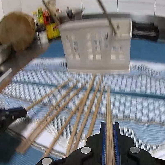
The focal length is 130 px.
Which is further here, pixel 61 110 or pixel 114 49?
pixel 114 49

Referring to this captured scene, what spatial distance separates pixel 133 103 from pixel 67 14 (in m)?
0.872

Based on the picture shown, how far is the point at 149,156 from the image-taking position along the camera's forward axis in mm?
58

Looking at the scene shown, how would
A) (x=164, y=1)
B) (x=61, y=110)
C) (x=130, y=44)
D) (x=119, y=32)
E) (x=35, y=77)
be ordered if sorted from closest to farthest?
(x=61, y=110) < (x=130, y=44) < (x=119, y=32) < (x=35, y=77) < (x=164, y=1)

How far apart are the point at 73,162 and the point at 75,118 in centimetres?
18.5

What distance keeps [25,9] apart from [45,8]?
7.60 inches

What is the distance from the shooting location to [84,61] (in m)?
0.357

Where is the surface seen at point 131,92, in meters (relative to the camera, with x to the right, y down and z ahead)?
(0.113, 0.022, 0.274)

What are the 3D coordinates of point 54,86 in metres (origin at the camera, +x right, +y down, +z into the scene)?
(-0.079, 0.009, 0.350)

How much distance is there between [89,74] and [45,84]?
0.439 feet

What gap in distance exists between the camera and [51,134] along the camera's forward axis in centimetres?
22.6

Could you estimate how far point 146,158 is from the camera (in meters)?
0.057

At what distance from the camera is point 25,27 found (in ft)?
2.364

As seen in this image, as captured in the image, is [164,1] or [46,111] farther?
[164,1]

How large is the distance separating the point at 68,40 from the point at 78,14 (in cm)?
75.9

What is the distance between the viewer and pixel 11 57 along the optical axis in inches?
30.35

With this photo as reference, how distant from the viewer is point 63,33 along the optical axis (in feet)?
1.065

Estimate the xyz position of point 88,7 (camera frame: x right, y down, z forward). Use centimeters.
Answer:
(2.1, -70.2, 103.6)

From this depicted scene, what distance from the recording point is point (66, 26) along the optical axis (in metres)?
0.309

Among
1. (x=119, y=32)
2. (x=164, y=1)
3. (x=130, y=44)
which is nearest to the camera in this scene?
(x=130, y=44)

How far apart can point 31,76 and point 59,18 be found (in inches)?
28.75

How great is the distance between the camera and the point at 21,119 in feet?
0.891

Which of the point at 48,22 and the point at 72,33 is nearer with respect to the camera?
the point at 72,33
